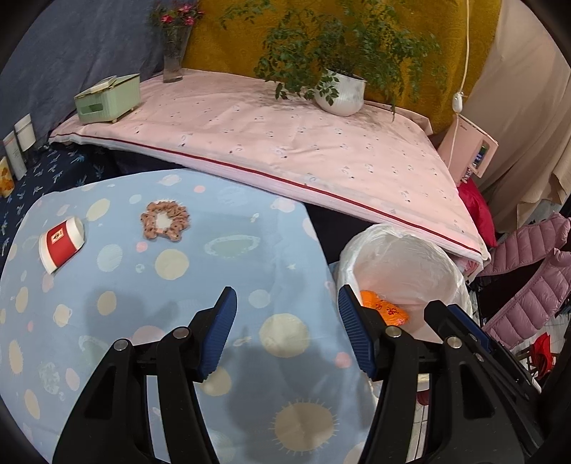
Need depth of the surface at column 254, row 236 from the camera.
30.0 cm
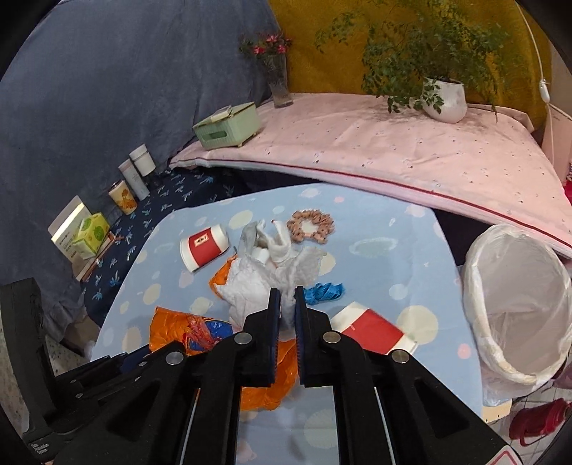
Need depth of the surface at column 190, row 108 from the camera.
82.4 cm
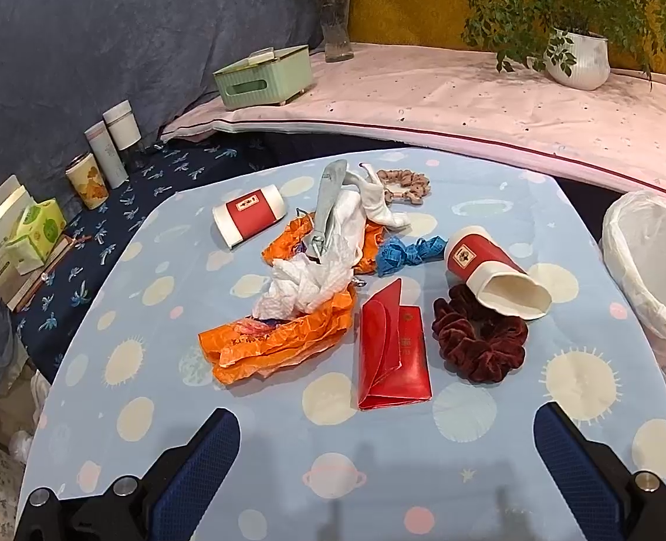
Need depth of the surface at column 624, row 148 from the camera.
39.2 cm
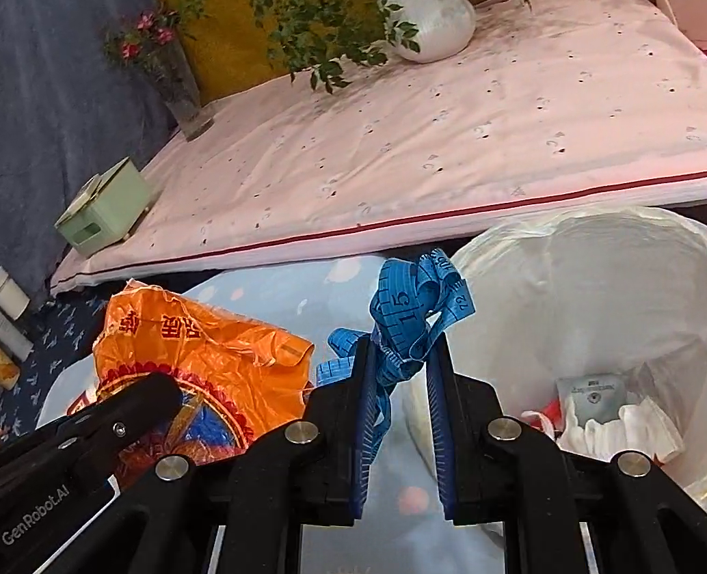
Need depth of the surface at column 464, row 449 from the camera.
7.6 cm
